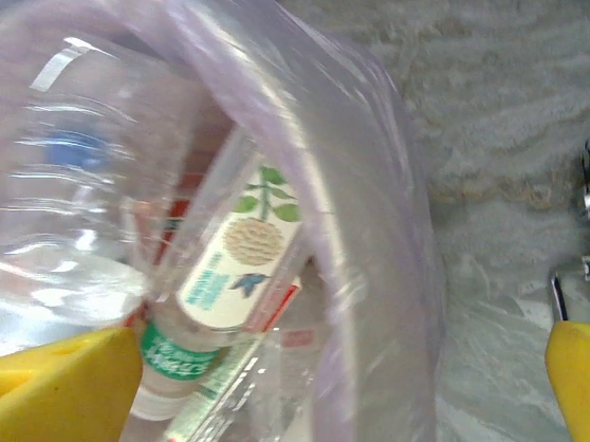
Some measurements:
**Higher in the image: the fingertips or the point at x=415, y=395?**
The fingertips.

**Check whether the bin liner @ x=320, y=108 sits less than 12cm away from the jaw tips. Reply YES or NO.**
YES.

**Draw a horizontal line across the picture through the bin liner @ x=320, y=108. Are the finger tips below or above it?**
Below.

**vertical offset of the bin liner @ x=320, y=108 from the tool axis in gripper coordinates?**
4.4cm up.

